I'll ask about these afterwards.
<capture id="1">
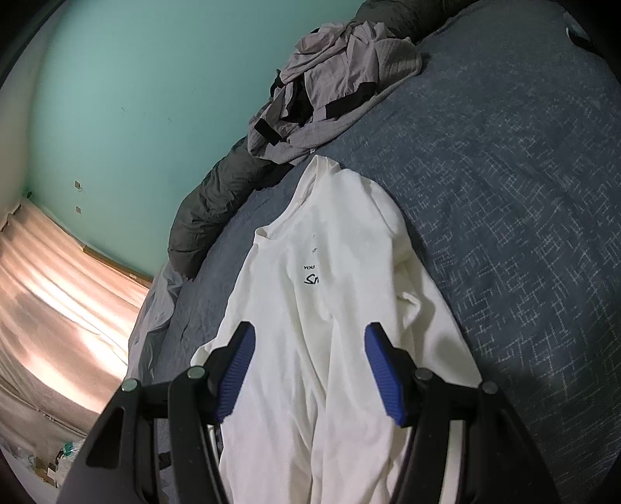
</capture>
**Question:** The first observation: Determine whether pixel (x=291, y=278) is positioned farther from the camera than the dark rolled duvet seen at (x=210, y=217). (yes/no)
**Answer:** No.

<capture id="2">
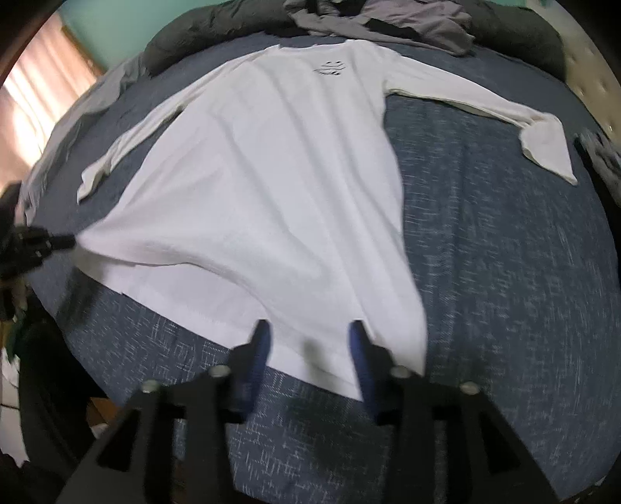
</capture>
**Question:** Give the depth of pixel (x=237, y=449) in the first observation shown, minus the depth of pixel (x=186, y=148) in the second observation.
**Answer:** -6.8 centimeters.

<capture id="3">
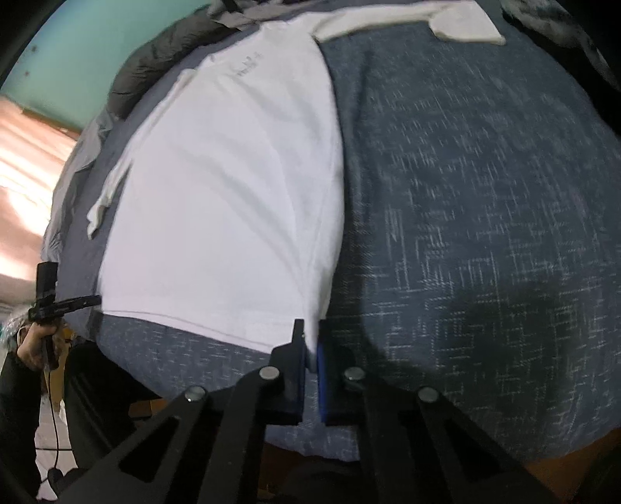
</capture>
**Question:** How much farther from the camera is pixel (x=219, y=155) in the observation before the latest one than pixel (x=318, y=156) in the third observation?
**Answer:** 9.4 centimeters.

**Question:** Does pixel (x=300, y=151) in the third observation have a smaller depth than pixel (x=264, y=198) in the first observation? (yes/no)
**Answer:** Yes.

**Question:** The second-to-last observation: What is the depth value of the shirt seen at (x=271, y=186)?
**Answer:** 23.3 centimeters.

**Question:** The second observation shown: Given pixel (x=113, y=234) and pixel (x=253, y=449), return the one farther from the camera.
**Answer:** Pixel (x=113, y=234).

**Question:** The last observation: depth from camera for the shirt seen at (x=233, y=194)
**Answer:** 21.8 centimeters.

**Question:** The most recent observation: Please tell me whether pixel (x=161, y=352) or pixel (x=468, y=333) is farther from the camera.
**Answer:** Pixel (x=161, y=352).

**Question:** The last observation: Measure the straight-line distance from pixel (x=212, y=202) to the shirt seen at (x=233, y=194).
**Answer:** 3.1 centimeters.

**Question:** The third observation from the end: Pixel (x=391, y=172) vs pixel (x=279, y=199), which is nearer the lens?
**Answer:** Pixel (x=391, y=172).

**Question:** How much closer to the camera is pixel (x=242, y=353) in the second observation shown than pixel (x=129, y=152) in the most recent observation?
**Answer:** 35.5 centimeters.

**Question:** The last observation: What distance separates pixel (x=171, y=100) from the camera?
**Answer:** 42.3 centimeters.

